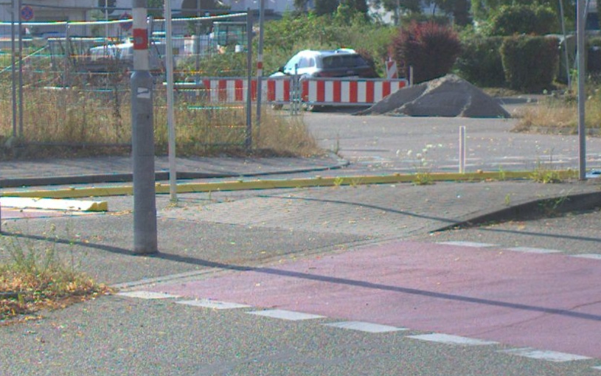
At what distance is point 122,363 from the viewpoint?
38.6 ft

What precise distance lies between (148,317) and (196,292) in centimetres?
129

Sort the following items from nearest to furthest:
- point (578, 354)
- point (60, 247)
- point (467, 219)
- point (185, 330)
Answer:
1. point (578, 354)
2. point (185, 330)
3. point (60, 247)
4. point (467, 219)

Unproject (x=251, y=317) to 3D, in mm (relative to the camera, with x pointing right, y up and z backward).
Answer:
(-268, -696, -13743)

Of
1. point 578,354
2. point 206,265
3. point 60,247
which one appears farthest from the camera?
point 60,247

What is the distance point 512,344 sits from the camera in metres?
12.6

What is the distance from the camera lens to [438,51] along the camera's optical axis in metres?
70.1

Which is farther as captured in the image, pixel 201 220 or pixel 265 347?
pixel 201 220

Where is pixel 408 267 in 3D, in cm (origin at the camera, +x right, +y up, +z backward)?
(71, -52, -1676)

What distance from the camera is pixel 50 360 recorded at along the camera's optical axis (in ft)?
39.2

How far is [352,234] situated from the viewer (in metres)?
19.1

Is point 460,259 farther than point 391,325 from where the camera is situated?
Yes

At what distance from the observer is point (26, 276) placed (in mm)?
14920

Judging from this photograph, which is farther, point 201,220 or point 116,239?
point 201,220

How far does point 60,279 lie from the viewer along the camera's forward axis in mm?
15042

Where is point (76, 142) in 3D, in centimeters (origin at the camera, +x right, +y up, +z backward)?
(-285, 57, -3207)

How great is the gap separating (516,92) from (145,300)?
44297 millimetres

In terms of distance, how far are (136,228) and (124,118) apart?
13.0 meters

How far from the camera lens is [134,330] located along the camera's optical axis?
13.2 m

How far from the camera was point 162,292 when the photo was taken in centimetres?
1505

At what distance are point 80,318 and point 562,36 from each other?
57.5 m

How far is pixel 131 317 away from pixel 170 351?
1.45m

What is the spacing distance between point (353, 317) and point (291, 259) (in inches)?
140
